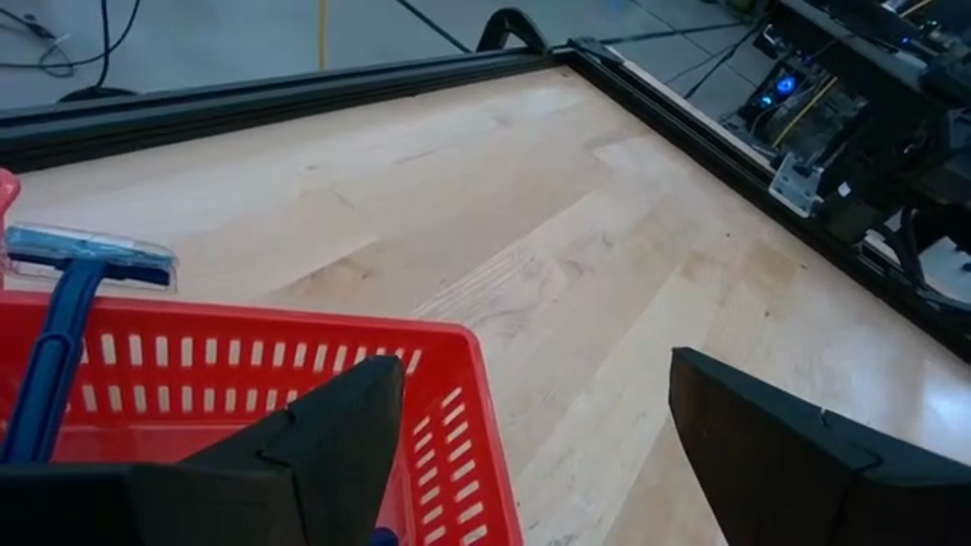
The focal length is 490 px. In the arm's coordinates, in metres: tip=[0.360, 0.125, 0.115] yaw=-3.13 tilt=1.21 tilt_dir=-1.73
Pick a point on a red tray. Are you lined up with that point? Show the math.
Red tray: at (228, 385)
Going straight down, the gripper lands at: (389, 542)
Error right in the image ~ -0.072 m
Error up in the image ~ 0.035 m
Image right, in the arm's axes = (cos(yaw), sin(yaw)) = (cos(-3.13), sin(-3.13)) = (-1.000, -0.012)
Image up, in the arm's axes = (-sin(yaw), cos(yaw)) = (0.012, -1.000)
Move = error right * image right + error up * image up = -0.072 * (-1.000, -0.012) + 0.035 * (0.012, -1.000) = (0.072, -0.034) m
Goal = tip + move = (0.360, 0.125) + (0.072, -0.034) = (0.432, 0.091) m
Distance to move = sqrt(0.072**2 + (-0.034)**2) = 0.080 m
Lined up (within 0.02 m)? 0.080 >= 0.02, so no
